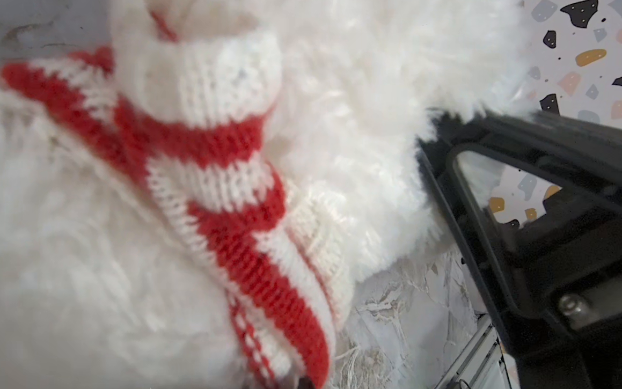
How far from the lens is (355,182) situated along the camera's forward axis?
10.2 centimetres

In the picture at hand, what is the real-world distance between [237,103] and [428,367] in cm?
48.8

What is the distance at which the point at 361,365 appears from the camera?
1.197 ft

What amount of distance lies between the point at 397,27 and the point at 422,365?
44.6cm

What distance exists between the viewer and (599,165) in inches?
3.76

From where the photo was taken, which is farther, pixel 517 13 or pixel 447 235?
pixel 447 235

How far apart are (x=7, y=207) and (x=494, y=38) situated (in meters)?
0.12

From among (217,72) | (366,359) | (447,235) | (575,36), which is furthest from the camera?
(575,36)

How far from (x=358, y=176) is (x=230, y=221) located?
42mm

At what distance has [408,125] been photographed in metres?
0.10

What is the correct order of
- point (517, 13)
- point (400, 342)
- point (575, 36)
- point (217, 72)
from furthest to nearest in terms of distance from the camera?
point (575, 36)
point (400, 342)
point (517, 13)
point (217, 72)

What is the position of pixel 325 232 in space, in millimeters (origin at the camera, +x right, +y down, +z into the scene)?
(3, 10, 98)

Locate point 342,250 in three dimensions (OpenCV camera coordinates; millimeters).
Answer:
(8, 15, 104)

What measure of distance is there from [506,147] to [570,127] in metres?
0.02

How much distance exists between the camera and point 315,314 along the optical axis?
0.294ft

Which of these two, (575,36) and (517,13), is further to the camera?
(575,36)

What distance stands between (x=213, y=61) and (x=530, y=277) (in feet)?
0.37

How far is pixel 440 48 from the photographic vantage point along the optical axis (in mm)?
99

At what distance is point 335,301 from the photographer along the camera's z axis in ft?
0.33

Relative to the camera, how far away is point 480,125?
10.5cm

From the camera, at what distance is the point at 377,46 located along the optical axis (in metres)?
0.10

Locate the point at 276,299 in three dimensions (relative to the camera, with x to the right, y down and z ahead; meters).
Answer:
(-0.008, 0.022, 0.081)

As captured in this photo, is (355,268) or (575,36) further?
(575,36)
